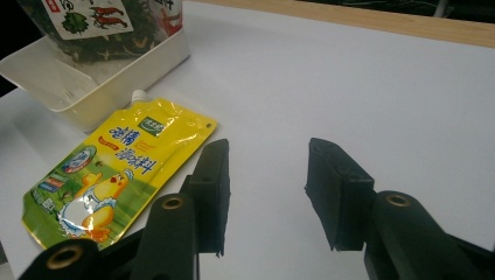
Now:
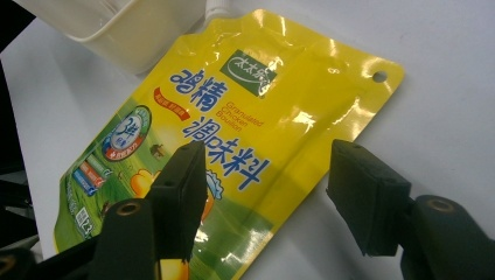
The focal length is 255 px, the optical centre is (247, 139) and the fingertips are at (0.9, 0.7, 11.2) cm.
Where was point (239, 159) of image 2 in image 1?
[143, 162]
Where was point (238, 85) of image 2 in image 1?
[146, 132]
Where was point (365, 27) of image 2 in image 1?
[208, 106]
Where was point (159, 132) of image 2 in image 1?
[101, 156]
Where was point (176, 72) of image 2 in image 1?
[113, 128]
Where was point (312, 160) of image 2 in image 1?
[177, 159]
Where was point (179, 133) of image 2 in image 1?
[112, 155]
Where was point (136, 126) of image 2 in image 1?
[86, 155]
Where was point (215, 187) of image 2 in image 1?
[129, 174]
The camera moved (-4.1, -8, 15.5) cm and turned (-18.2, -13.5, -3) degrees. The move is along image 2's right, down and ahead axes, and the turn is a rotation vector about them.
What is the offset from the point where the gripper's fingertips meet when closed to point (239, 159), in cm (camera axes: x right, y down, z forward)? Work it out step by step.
Match in image 1: (143, 162)
Lens distortion: small
With the camera's turn undone = (143, 162) rotated by (18.2, 13.5, 3) degrees = (208, 77)
Parallax in y = 77 - 159 = -82 px
Pixels from centre = 77 - 139 = -62 px
Depth = (focal length · move down - pixels from centre · move ahead) / parallax = (255 · (-8) - (-62) · 15.5) / (-82) = (-2040 - (-961)) / (-82) = -1079 / (-82) = 13.2 cm
Right of the camera = (x - centre x) · depth / focal length = (239 - 247) · 13.2 / 255 = -0.4 cm
Down from the camera = (y - centre y) · depth / focal length = (159 - 139) · 13.2 / 255 = 1.0 cm
Offset = (right, down, depth) - fingertips = (-0.4, 1.0, 13.2) - (0.9, 0.7, 11.2) = (-1.3, 0.3, 2.0) cm
Would closing now pinch that exact spot? no
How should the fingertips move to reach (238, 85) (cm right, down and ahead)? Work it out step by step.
Match in image 1: (146, 132)
Lens distortion: small
With the camera's turn undone = (146, 132) rotated by (18.2, 13.5, 3) degrees = (210, 46)
Parallax in y = 46 - 85 = -39 px
Pixels from centre = 46 - 139 = -93 px
Depth = (focal length · move down - pixels from centre · move ahead) / parallax = (255 · (-8) - (-93) · 15.5) / (-39) = (-2040 - (-1441.5)) / (-39) = -598.5 / (-39) = 15.3 cm
Right of the camera = (x - centre x) · depth / focal length = (238 - 247) · 15.3 / 255 = -0.5 cm
Down from the camera = (y - centre y) · depth / focal length = (85 - 139) · 15.3 / 255 = -3.2 cm
Offset = (right, down, depth) - fingertips = (-0.5, -3.2, 15.3) - (0.9, 0.7, 11.2) = (-1.4, -3.9, 4.1) cm
Would closing now pinch that exact spot? no
